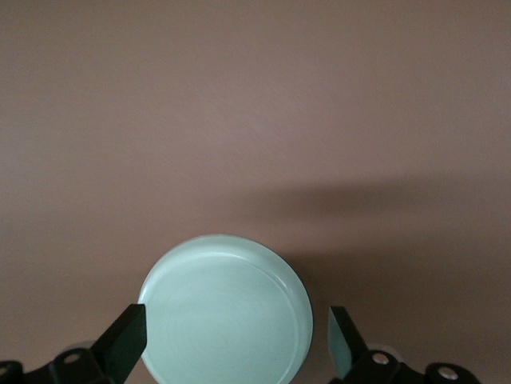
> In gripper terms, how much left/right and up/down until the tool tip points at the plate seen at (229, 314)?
Left by 0.017 metres, down by 0.061 metres
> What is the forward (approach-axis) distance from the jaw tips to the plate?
0.123 metres
